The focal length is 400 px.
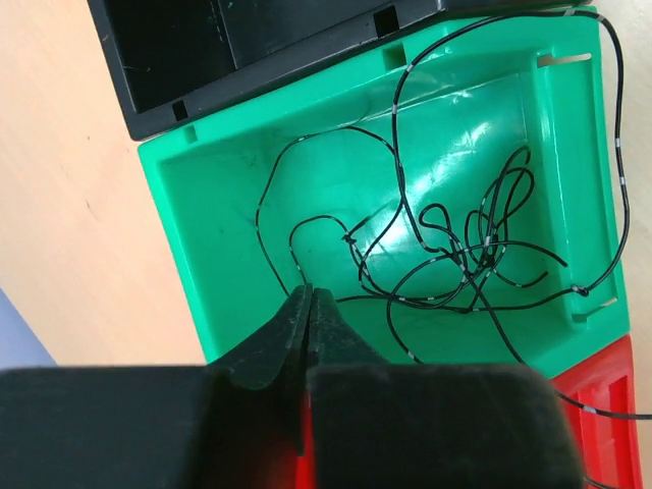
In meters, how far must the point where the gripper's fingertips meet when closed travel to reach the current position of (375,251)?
0.081

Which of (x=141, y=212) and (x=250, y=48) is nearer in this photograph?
(x=250, y=48)

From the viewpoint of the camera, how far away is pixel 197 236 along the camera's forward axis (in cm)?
19.1

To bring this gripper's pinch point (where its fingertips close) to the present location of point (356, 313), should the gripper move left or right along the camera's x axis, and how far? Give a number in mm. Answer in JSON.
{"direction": "right", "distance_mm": 21}

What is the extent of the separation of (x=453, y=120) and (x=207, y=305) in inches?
5.70

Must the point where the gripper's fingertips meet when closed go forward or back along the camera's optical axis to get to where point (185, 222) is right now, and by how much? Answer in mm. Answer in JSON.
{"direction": "forward", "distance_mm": 37}

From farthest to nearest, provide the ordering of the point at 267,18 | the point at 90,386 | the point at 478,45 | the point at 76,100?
the point at 76,100 → the point at 267,18 → the point at 478,45 → the point at 90,386

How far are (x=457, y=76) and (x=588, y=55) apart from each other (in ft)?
0.136

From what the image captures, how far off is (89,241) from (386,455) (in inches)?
15.19

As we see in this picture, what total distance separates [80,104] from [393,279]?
272 millimetres

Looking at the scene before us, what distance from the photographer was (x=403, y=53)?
0.118 meters

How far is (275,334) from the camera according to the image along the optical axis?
96 millimetres

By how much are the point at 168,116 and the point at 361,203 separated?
0.341 feet

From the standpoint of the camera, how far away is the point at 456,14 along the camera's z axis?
111 mm

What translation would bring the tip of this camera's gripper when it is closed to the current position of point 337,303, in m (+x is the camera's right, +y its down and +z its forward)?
(0.011, 0.016, 0.092)

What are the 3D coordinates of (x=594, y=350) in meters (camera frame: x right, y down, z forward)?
(0.101, 0.038, 0.150)

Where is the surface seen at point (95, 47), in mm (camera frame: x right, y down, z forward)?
(-165, -143, 278)

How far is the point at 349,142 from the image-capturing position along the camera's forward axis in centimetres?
21.0

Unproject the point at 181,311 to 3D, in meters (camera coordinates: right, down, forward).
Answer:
(-0.118, 0.049, 0.319)

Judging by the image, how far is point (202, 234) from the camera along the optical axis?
7.65 inches

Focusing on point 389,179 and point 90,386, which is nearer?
point 90,386

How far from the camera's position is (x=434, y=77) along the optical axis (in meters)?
0.140

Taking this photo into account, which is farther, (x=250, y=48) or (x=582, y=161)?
(x=250, y=48)

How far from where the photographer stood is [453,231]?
0.199 metres

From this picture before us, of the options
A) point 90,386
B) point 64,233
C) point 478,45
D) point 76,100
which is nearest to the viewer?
point 90,386

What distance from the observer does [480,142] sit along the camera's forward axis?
0.598ft

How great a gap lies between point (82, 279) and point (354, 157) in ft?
0.999
